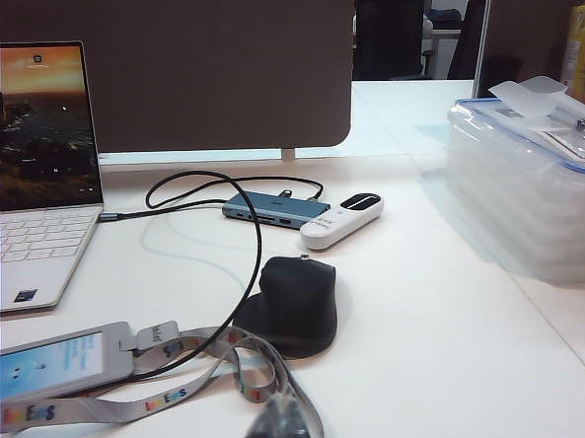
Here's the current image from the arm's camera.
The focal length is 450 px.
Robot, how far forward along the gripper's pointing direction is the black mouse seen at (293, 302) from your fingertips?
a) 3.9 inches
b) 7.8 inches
b
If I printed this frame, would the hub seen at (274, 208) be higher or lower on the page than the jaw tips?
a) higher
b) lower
a
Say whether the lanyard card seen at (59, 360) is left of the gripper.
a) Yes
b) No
a
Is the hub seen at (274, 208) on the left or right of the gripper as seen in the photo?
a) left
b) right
a
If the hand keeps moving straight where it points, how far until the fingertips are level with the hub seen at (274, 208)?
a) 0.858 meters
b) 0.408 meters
b
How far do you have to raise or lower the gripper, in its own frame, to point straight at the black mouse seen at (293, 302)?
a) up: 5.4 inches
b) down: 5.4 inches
b
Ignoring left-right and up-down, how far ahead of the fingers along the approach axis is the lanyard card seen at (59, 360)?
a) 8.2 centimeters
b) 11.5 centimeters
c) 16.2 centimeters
c
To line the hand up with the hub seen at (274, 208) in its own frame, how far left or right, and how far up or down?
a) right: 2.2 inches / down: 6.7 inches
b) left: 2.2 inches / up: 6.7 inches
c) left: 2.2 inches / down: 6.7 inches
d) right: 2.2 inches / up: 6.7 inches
c
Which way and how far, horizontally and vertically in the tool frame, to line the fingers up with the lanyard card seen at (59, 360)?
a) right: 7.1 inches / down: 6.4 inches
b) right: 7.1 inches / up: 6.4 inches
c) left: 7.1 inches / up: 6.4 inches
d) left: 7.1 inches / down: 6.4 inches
d
